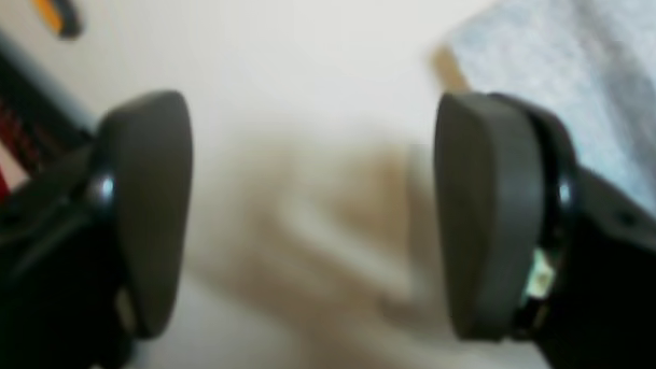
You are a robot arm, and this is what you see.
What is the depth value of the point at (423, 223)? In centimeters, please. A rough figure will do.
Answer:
26 centimeters
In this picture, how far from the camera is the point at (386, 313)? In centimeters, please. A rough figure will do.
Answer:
31 centimeters
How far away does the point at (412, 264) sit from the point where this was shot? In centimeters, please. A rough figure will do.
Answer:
28 centimeters
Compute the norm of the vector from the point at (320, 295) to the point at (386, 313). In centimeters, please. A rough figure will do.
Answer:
5 centimeters
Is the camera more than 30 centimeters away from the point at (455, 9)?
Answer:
no
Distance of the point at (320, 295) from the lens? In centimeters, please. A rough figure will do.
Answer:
35 centimeters
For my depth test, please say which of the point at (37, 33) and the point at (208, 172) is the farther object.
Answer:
the point at (37, 33)
